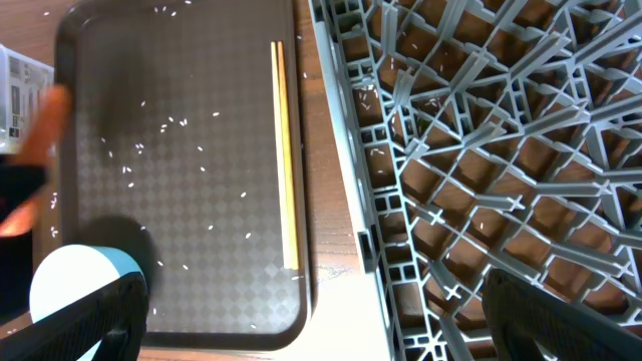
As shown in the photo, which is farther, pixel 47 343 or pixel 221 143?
pixel 221 143

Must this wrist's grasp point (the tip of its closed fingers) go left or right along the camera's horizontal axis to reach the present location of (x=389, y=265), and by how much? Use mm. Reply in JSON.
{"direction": "right", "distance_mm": 68}

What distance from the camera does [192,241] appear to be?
14.25 inches

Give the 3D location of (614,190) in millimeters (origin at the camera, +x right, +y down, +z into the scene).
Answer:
(248, 9, 270)

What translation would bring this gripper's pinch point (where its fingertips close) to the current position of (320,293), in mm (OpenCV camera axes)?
(3, 83, 239)

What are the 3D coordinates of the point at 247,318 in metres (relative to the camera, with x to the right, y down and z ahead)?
(-0.075, 0.149, 0.346)

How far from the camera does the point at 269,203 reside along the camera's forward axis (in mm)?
346

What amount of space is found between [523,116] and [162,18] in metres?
0.402

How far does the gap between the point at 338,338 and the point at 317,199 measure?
0.143m

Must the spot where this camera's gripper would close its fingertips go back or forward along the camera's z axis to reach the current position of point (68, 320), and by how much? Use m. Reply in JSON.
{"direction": "back", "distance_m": 0.029}

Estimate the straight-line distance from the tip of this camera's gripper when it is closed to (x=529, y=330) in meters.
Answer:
0.053

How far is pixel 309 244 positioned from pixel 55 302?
0.907 feet

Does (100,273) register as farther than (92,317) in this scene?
Yes

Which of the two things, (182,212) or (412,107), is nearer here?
(412,107)

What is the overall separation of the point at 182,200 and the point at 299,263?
15.1cm

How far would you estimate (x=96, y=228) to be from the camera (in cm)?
38.7

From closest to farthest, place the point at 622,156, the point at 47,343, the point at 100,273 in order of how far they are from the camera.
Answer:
the point at 47,343, the point at 622,156, the point at 100,273

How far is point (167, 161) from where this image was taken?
37.1 centimetres

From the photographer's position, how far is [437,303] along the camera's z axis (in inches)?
12.18

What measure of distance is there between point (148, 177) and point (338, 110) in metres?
0.256

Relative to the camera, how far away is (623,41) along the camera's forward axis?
25.1cm

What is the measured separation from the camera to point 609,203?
0.893 ft

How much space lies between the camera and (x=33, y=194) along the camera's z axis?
27.0cm

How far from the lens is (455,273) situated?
1.017 ft

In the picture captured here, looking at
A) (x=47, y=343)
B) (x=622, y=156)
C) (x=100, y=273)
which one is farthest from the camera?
(x=100, y=273)

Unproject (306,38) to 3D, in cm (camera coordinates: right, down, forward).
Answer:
(-1.2, -14.9, 34.6)

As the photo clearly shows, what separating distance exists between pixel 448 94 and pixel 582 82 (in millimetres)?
108
